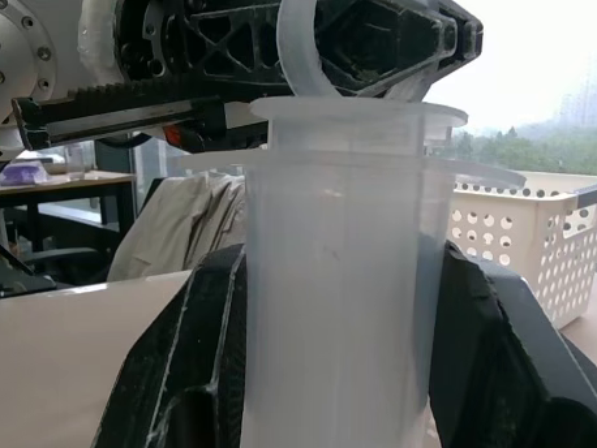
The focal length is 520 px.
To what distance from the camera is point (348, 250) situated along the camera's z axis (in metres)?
0.080

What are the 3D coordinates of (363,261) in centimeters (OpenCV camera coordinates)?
(1.0, 0.6, 8.0)

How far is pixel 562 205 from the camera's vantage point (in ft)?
1.220

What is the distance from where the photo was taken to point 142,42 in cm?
14.2

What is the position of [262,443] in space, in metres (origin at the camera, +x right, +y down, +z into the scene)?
(-0.006, 0.039, 0.091)

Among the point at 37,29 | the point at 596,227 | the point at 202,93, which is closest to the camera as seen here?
the point at 202,93

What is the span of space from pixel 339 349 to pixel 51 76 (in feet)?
0.576

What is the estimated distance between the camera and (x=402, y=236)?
0.263ft

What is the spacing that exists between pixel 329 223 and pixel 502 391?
1.31 inches

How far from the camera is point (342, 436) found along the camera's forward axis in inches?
3.39

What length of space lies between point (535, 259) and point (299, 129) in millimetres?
346

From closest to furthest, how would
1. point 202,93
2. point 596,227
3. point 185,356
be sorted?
point 185,356 → point 202,93 → point 596,227

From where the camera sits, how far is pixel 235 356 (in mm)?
76

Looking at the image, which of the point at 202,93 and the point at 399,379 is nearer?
the point at 399,379

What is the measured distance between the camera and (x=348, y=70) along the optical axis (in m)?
0.095

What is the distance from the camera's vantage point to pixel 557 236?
0.387 meters

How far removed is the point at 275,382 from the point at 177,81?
0.242 feet

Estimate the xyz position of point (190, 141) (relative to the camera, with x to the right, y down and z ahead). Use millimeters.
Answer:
(-29, -23, 141)

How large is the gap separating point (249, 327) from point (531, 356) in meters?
0.044

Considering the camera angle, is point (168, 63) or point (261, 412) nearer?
point (261, 412)

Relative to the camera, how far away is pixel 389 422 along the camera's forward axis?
3.41 inches

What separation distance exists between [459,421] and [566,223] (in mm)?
367
